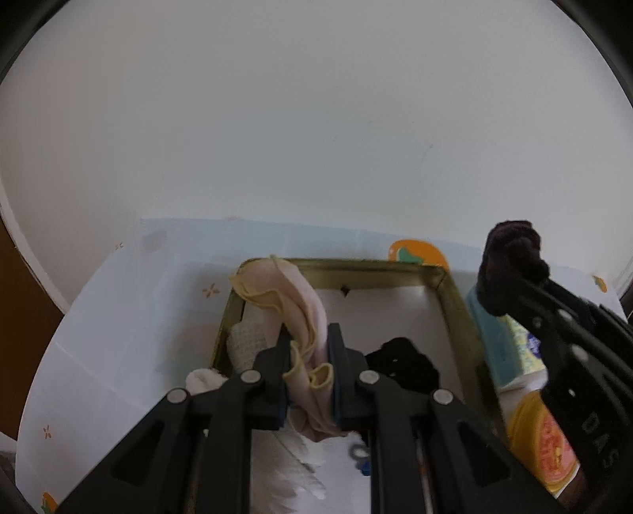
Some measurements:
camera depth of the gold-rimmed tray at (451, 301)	22.0 cm
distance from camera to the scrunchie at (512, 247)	12.2 cm
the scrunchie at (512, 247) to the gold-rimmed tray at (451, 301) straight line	10.8 cm
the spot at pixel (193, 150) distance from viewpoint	27.8 cm
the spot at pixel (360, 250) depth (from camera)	30.1 cm
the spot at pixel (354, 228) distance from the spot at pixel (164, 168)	30.5 cm
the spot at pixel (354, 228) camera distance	34.2 cm
